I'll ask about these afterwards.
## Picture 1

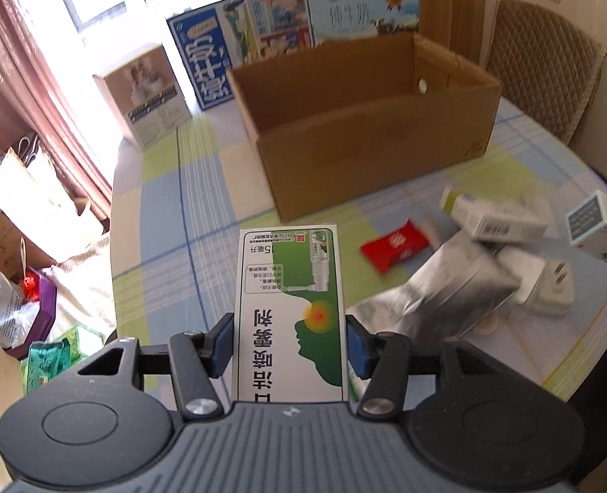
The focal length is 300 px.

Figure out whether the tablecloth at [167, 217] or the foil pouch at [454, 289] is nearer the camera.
The foil pouch
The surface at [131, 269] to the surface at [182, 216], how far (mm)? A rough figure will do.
Approximately 109 mm
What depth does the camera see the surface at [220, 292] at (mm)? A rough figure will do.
Approximately 336 mm
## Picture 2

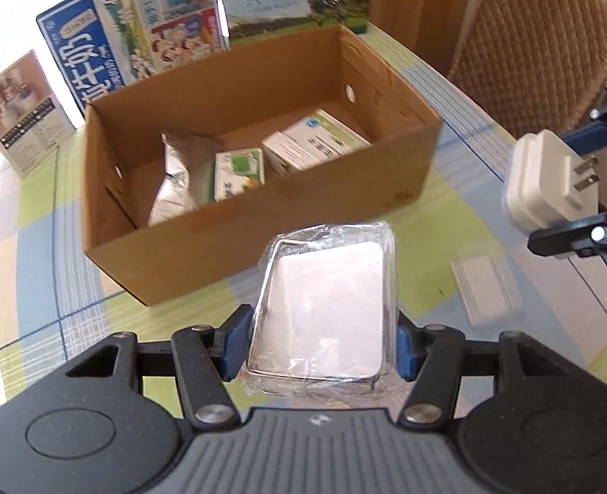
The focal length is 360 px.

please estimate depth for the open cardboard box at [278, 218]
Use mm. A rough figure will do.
Approximately 321 mm
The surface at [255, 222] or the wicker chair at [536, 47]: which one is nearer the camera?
The surface at [255, 222]
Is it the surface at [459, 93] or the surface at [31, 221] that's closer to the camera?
The surface at [31, 221]
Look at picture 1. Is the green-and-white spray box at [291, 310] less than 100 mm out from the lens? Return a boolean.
False
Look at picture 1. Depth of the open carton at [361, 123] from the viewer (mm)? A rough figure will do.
Approximately 293 mm
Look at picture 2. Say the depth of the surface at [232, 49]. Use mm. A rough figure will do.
Approximately 376 mm
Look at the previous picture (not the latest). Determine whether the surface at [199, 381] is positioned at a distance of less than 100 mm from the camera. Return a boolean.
True
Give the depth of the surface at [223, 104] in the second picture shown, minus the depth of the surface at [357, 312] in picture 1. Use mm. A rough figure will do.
180 mm
